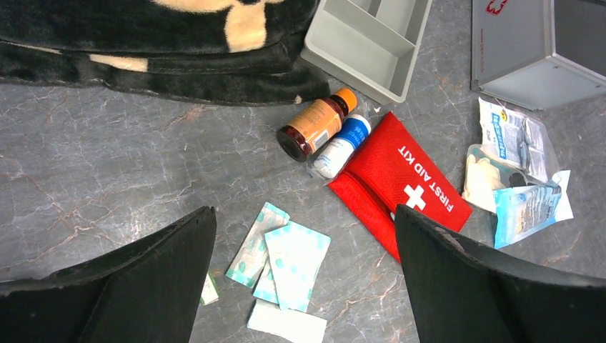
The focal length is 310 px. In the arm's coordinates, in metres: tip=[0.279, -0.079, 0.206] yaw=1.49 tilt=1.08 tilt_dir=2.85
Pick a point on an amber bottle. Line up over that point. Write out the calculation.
Amber bottle: pixel (306, 133)
Spot straight below the gripper: (240, 217)
Error right in the image ≈ 0.058 m
Error up in the image ≈ 0.085 m
Image right, in the arm's axes = (cos(yaw), sin(yaw)) = (cos(1.49), sin(1.49)) = (0.081, 0.997)
Image up, in the arm's axes = (-sin(yaw), cos(yaw)) = (-0.997, 0.081)
Move = error right · image right + error up · image up = 0.058 · (0.081, 0.997) + 0.085 · (-0.997, 0.081) = (-0.080, 0.065) m
Goal = tip + move = (0.279, -0.079) + (-0.080, 0.065) = (0.199, -0.014) m
Length of the move = √((-0.080)² + 0.065²) = 0.103 m
Lined up to begin with (within 0.02 m)? 0.103 ≥ 0.02, so no
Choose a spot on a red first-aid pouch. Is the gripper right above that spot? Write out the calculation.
Red first-aid pouch: pixel (390, 176)
Spot straight below the gripper: (240, 217)
Error right in the image ≈ 0.177 m
Error up in the image ≈ 0.048 m
Image right, in the arm's axes = (cos(yaw), sin(yaw)) = (cos(1.49), sin(1.49)) = (0.081, 0.997)
Image up, in the arm's axes = (-sin(yaw), cos(yaw)) = (-0.997, 0.081)
Move = error right · image right + error up · image up = 0.177 · (0.081, 0.997) + 0.048 · (-0.997, 0.081) = (-0.034, 0.180) m
Goal = tip + move = (0.279, -0.079) + (-0.034, 0.180) = (0.245, 0.101) m
Length of the move = √((-0.034)² + 0.180²) = 0.183 m
Lined up (within 0.02 m)? 0.183 ≥ 0.02, so no
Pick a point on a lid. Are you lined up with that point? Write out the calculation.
Lid: pixel (344, 93)
Spot straight below the gripper: (240, 217)
Error right in the image ≈ 0.108 m
Error up in the image ≈ 0.140 m
Image right, in the arm's axes = (cos(yaw), sin(yaw)) = (cos(1.49), sin(1.49)) = (0.081, 0.997)
Image up, in the arm's axes = (-sin(yaw), cos(yaw)) = (-0.997, 0.081)
Move = error right · image right + error up · image up = 0.108 · (0.081, 0.997) + 0.140 · (-0.997, 0.081) = (-0.131, 0.119) m
Goal = tip + move = (0.279, -0.079) + (-0.131, 0.119) = (0.148, 0.040) m
Length of the move = √((-0.131)² + 0.119²) = 0.177 m
Lined up (within 0.02 m)? 0.177 ≥ 0.02, so no
